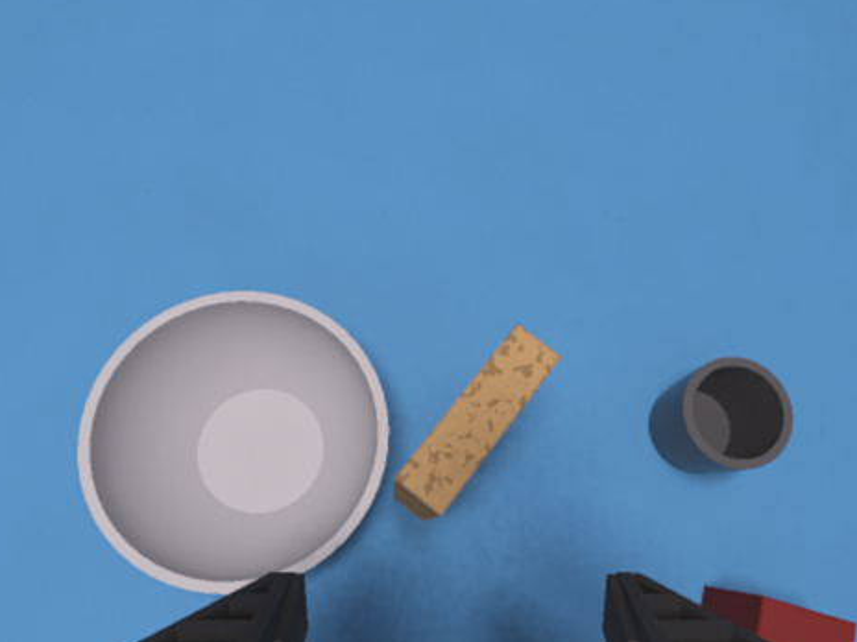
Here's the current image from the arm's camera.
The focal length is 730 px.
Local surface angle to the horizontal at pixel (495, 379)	0°
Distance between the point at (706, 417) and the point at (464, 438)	192 mm
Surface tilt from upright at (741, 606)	0°
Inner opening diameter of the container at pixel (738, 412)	42 mm
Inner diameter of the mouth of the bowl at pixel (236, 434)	113 mm
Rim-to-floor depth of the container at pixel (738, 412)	50 mm
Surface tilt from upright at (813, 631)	90°
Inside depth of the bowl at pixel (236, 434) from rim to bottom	57 mm
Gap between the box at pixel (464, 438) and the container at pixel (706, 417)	73 mm
